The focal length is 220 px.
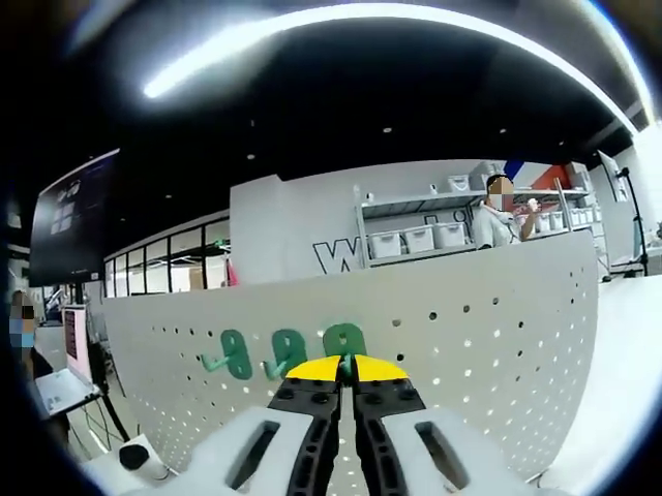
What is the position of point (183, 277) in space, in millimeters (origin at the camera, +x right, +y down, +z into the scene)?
(-3155, 469, 3450)

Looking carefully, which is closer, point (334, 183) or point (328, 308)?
point (328, 308)

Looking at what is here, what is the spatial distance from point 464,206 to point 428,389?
2824 mm

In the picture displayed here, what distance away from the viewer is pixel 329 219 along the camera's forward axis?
2704mm

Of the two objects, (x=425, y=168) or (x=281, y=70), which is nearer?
(x=281, y=70)

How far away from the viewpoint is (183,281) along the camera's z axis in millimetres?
3435

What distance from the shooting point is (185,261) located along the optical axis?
348.7cm

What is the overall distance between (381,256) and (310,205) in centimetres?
124.4

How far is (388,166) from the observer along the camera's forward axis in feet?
9.007

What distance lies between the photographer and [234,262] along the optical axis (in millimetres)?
2598

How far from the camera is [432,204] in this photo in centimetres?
228.6

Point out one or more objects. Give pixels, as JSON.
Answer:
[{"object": "hook", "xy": [345, 362]}]

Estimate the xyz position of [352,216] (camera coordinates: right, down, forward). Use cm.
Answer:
(10.3, -46.1, 269.2)

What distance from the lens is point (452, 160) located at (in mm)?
2670

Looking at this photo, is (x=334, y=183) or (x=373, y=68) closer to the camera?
(x=373, y=68)

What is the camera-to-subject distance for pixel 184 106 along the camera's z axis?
1.332 meters

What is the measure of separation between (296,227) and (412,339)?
8.778 ft

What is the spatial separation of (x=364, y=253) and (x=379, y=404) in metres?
1.950
